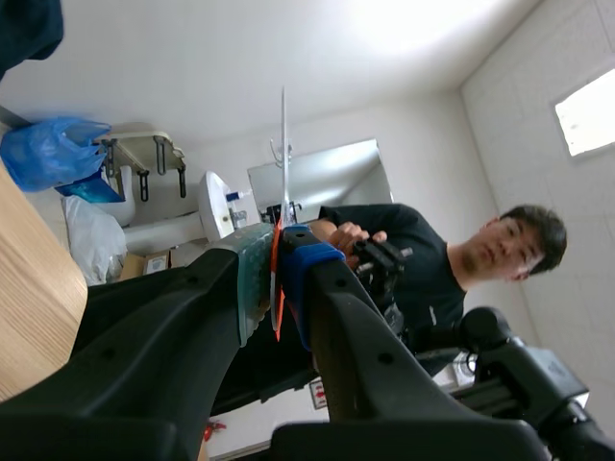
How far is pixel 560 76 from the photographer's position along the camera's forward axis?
1580mm

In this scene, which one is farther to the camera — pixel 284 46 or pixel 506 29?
pixel 506 29

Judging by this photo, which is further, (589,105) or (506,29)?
(506,29)

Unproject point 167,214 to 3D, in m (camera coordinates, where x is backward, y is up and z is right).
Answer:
(-2.348, 0.085, -0.912)

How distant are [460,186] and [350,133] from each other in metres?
0.777

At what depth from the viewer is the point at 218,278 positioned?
0.088m

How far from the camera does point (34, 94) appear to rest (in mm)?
1444

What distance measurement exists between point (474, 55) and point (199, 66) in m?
1.381

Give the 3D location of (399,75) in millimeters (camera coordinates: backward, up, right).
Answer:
(-1991, 814, 457)

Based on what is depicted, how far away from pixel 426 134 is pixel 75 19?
189.8 centimetres

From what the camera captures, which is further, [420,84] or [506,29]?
[420,84]

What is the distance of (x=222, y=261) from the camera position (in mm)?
94

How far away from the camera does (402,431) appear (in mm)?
42

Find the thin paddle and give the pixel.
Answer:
(282, 144)

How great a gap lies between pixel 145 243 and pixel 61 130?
0.774 metres

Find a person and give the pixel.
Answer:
(423, 260)

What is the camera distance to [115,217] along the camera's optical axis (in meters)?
2.083

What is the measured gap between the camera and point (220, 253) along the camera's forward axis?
9.8cm

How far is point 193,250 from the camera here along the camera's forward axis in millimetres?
2243
